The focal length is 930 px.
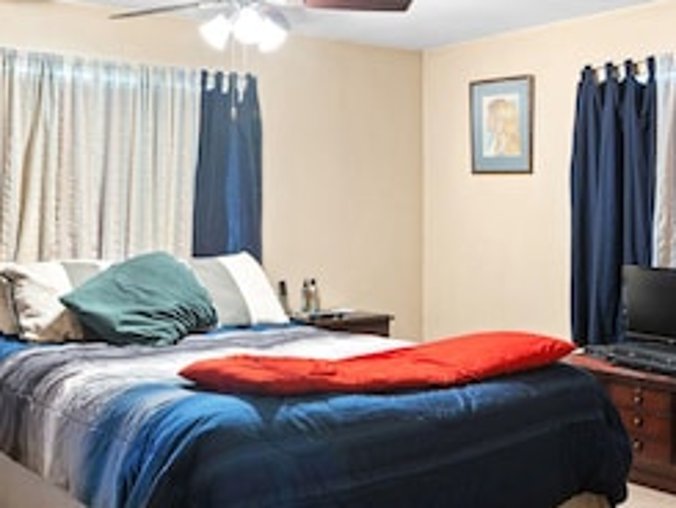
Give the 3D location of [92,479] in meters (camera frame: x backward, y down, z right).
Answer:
(-2.61, 0.65, -0.71)

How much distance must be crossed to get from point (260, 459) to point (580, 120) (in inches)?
139

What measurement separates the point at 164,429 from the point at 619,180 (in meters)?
3.41

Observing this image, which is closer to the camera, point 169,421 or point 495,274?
point 169,421

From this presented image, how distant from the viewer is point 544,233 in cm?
553

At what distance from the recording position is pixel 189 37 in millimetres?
5108

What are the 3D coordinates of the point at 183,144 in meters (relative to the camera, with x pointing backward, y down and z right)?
(-5.02, -0.59, -0.85)

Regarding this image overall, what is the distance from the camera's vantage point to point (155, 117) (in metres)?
4.92

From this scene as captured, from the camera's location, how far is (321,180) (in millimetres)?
5706

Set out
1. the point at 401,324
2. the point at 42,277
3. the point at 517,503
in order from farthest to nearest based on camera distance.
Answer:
the point at 401,324, the point at 42,277, the point at 517,503

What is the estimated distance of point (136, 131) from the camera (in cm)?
484

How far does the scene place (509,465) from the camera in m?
2.82

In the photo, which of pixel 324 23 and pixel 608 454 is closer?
pixel 608 454

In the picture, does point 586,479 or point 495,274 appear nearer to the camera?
point 586,479

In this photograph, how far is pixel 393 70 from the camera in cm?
606

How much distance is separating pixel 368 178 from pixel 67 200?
2066 millimetres

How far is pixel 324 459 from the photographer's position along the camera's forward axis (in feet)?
7.93

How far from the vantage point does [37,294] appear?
12.9ft

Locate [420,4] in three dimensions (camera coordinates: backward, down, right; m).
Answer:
(-4.89, -1.27, 0.41)

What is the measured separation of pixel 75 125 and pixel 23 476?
200 centimetres

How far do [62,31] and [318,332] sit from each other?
2.01 metres

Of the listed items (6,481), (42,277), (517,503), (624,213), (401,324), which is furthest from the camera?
(401,324)

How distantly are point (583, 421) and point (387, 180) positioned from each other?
10.4ft
